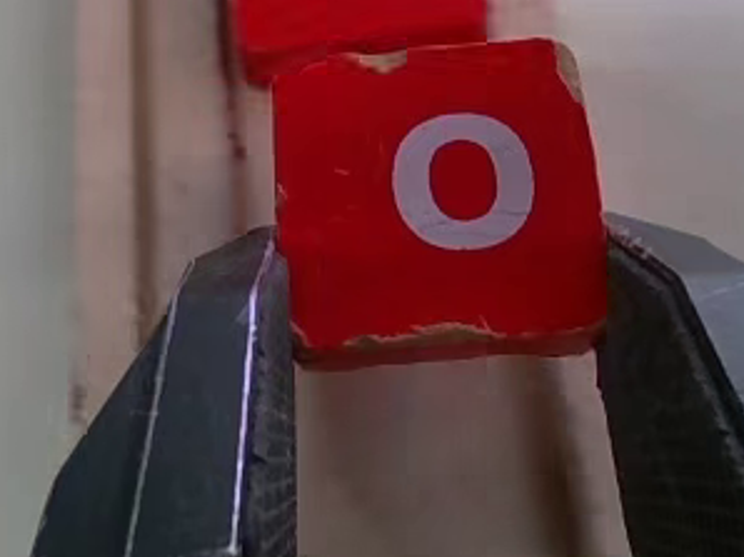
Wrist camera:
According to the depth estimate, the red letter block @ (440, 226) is 0.09 m from the camera.
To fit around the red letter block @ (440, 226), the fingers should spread 0.03 m.
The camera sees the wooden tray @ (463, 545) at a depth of 0.10 m.
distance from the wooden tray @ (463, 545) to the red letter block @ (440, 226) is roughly 0.03 m
